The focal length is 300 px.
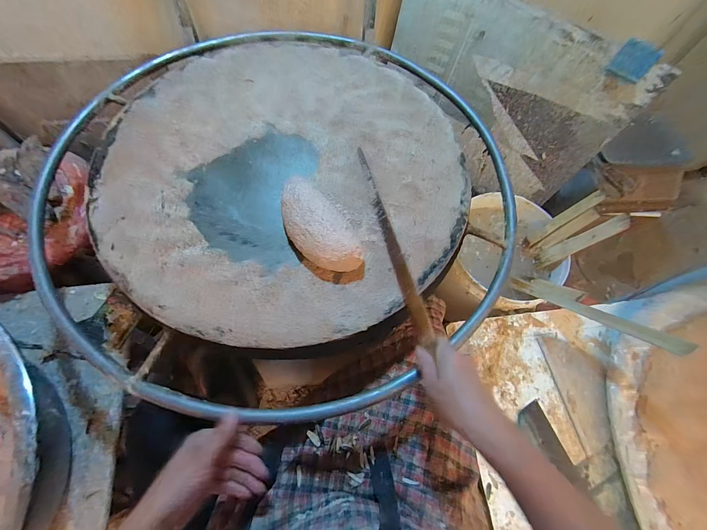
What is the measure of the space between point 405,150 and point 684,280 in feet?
3.183

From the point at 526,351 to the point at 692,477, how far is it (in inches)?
11.54

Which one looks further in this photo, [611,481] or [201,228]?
[611,481]

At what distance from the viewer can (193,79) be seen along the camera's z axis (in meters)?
0.584

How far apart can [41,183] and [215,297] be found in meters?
0.394

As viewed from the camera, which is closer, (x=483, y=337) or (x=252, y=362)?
(x=483, y=337)

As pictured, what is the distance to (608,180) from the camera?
91.9 cm

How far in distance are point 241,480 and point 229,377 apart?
73.2 centimetres

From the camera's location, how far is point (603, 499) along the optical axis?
0.519 m

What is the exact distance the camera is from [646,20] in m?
0.917

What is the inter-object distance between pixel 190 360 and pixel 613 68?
1456 mm

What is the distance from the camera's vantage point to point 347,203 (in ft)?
1.620

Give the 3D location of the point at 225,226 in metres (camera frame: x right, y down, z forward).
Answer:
(-0.200, -0.061, 0.467)

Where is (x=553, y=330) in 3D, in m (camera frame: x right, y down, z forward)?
(0.430, 0.141, 0.642)

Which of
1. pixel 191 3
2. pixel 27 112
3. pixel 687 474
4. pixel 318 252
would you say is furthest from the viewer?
pixel 27 112

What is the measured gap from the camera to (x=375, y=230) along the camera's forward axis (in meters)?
0.480

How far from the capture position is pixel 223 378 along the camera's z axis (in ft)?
3.329

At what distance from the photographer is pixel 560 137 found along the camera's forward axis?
0.745 metres

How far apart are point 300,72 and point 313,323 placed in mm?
516

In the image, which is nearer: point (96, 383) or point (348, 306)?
point (348, 306)

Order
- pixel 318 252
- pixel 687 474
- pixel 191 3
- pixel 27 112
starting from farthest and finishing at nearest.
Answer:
1. pixel 27 112
2. pixel 191 3
3. pixel 687 474
4. pixel 318 252

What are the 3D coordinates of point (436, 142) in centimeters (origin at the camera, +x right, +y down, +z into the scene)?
(15.6, -23.0, 56.0)

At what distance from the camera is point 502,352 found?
0.615 metres
